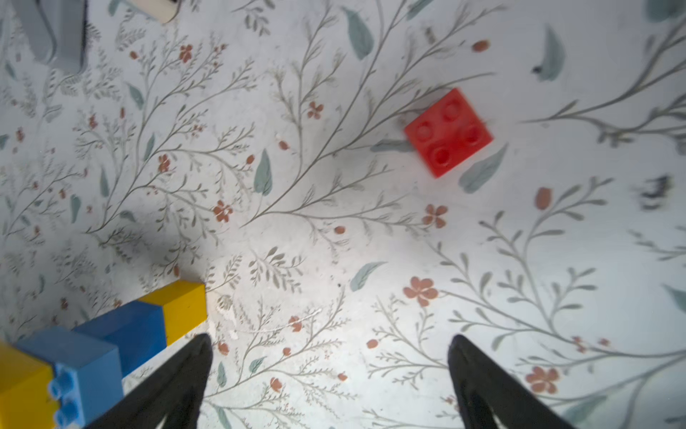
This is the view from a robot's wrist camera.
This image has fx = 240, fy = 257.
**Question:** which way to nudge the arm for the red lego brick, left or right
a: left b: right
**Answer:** b: right

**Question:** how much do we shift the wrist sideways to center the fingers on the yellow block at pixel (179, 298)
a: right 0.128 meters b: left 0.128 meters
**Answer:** b: left 0.128 meters

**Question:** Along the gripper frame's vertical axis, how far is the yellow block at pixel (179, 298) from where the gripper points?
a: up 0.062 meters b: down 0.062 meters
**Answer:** b: down 0.062 meters

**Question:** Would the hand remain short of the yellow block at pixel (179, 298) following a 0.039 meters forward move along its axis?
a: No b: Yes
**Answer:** b: Yes

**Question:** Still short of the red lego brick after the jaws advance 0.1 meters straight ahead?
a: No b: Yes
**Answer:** a: No

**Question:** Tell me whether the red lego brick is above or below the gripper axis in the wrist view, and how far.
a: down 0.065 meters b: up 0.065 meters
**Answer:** b: up 0.065 meters

